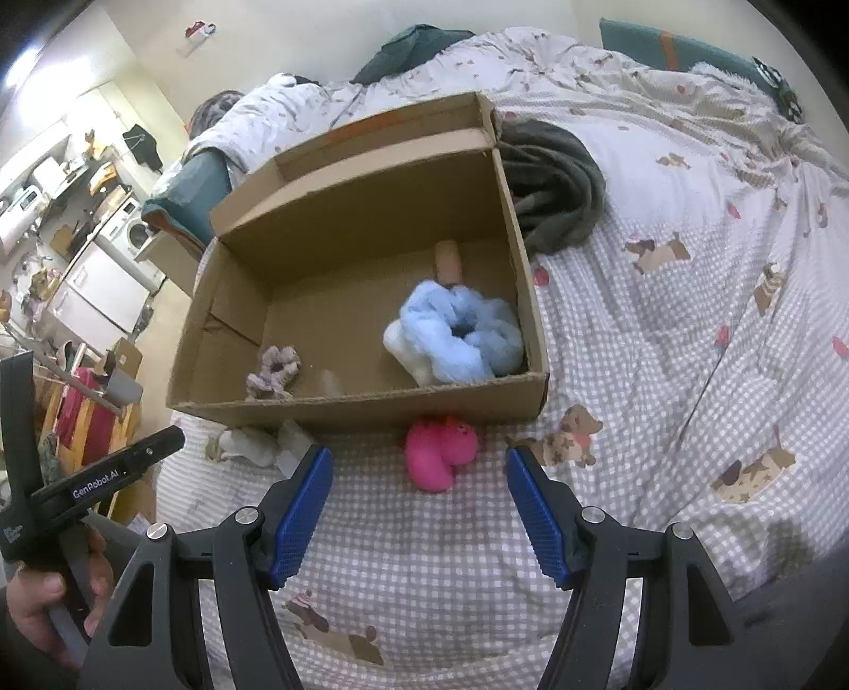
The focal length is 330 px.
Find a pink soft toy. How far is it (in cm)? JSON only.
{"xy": [438, 446], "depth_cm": 19.7}
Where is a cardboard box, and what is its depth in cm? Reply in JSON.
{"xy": [328, 235], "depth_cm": 29.2}
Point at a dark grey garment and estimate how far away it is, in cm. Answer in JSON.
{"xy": [555, 180], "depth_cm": 26.0}
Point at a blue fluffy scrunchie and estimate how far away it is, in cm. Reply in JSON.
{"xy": [470, 336], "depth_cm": 23.2}
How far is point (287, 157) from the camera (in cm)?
36.4
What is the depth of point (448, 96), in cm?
29.5
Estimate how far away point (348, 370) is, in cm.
28.8
